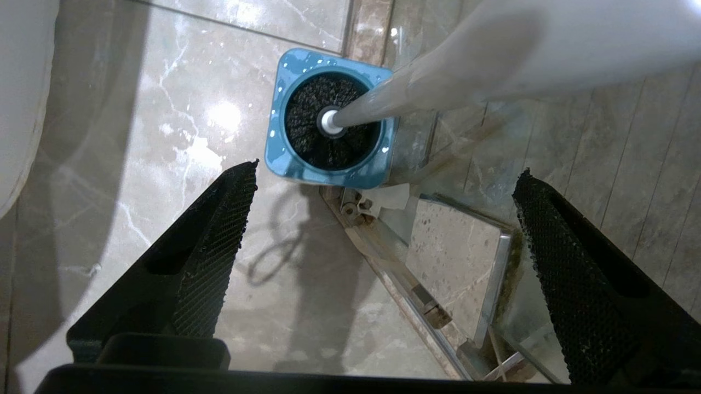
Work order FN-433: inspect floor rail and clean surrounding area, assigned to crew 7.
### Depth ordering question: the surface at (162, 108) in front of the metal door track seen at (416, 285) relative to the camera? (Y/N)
N.

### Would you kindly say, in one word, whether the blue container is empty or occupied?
Occupied

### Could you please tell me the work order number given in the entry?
The work order number is FN-433.

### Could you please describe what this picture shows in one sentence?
Seen from above between two black gripper jaws, a brush with a pale handle sits in a blue holder with white spots, beside a rail on a tiled floor.

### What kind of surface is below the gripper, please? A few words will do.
A shiny, marble-look tiled floor

